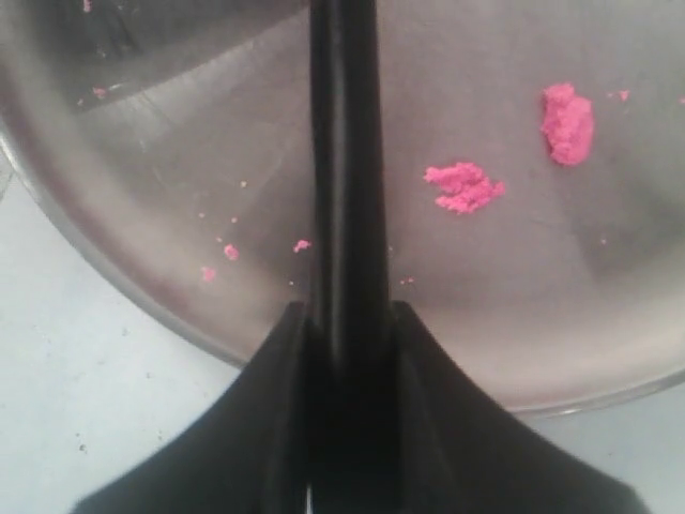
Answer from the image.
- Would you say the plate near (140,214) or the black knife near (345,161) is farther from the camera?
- The plate.
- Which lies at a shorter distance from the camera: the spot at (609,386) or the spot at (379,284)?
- The spot at (379,284).
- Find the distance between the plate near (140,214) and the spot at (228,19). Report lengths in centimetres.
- 6 centimetres.
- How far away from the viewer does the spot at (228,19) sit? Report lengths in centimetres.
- 14 centimetres.
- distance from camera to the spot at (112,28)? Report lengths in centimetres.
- 14 centimetres.
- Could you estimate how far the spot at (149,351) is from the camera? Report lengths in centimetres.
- 14 centimetres.
